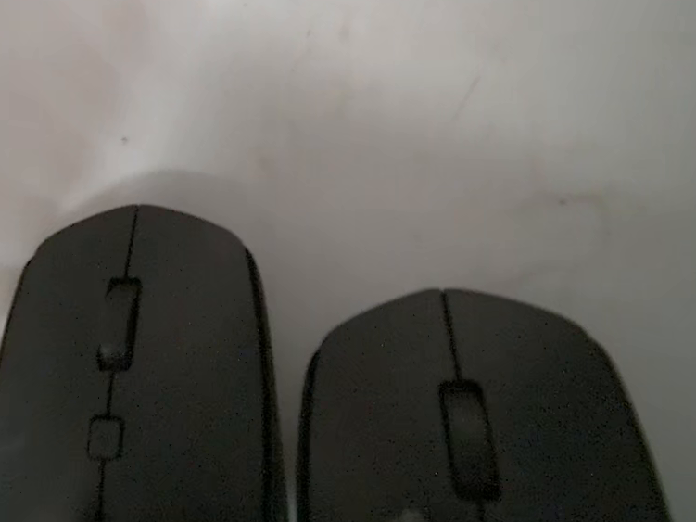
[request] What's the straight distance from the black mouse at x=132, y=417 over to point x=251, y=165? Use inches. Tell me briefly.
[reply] 2.3 inches
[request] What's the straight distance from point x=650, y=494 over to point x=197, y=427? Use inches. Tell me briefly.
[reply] 2.8 inches
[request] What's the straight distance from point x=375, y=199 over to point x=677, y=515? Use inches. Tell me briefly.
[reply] 2.9 inches
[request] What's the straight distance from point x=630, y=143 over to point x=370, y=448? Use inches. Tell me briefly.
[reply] 3.0 inches
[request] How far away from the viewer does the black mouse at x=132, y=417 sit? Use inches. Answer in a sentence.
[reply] The depth is 4.4 inches.
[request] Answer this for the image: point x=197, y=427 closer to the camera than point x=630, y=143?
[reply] Yes.
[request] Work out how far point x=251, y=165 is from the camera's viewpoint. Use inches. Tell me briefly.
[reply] Maybe 5.5 inches.
